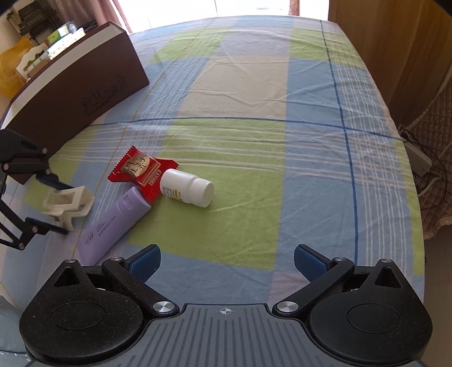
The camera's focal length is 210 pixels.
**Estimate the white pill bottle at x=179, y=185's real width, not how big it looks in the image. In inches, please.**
1.1

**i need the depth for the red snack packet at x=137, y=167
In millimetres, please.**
211

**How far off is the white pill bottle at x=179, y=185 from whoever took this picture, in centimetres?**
19.7

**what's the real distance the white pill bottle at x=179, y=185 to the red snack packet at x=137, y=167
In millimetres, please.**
56

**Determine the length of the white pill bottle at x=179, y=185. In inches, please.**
2.1

